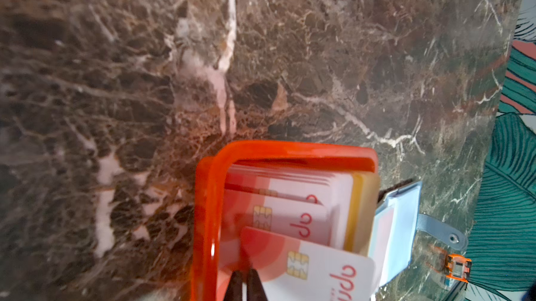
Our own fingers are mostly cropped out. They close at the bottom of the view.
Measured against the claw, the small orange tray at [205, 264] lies left.
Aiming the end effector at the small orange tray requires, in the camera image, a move up.
